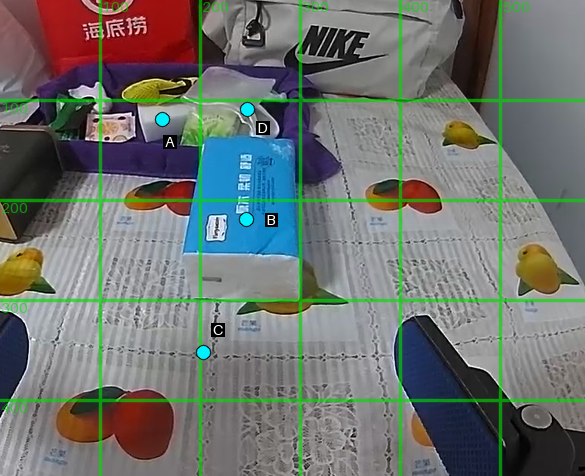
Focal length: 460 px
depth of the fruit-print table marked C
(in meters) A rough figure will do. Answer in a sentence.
The camera is separated from the fruit-print table marked C by 0.33 m.
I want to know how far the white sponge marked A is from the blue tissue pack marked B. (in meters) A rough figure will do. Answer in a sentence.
The white sponge marked A and the blue tissue pack marked B sit about 0.23 m from each other.
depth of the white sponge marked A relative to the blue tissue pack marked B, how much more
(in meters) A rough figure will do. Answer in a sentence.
How much farther the white sponge marked A is than the blue tissue pack marked B from the camera: 0.15 m.
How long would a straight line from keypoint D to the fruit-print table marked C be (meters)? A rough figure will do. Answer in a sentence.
The fruit-print table marked C lies at a distance from keypoint D of about 0.28 m.
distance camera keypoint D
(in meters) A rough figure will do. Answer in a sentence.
The camera's distance to keypoint D comes out to 0.50 m.
